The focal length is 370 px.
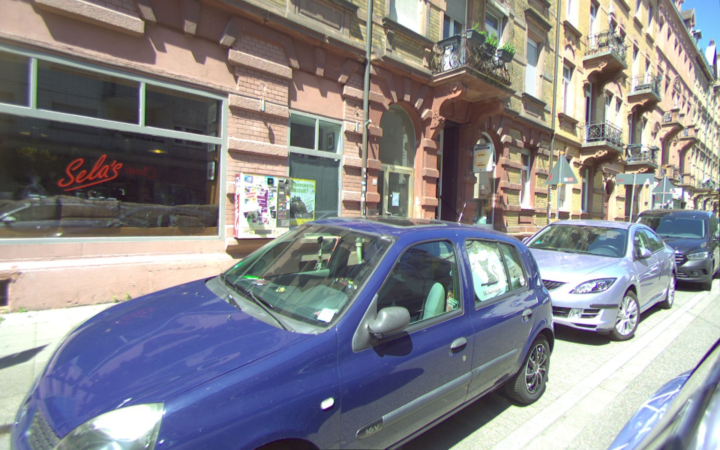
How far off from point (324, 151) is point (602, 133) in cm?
1341

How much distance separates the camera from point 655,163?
2013 centimetres

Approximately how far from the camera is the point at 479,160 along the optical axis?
32.5 ft

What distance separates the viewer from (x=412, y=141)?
9.12 m

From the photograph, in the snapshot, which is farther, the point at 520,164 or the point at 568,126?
the point at 568,126

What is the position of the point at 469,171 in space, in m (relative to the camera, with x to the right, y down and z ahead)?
(3.17, -1.32, 10.32)

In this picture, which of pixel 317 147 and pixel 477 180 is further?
pixel 477 180

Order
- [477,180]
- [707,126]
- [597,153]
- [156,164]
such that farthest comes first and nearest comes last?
1. [707,126]
2. [597,153]
3. [477,180]
4. [156,164]

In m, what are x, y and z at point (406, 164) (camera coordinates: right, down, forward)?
(1.32, -1.39, 9.49)

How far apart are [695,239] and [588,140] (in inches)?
327

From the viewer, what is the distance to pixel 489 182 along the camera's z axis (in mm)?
11743

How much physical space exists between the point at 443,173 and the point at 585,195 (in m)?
10.3

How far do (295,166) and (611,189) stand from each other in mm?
18783

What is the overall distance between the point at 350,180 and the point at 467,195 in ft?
19.3

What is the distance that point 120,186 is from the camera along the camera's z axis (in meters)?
8.93

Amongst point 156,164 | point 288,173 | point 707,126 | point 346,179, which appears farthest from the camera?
point 707,126

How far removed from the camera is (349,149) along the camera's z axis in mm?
7720

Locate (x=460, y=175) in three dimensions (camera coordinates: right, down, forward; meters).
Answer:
(2.87, -1.18, 10.13)

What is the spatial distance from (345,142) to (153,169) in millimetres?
5992

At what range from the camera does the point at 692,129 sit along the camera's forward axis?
28.2m

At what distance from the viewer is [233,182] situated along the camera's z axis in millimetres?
5861

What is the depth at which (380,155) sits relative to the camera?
10353 millimetres
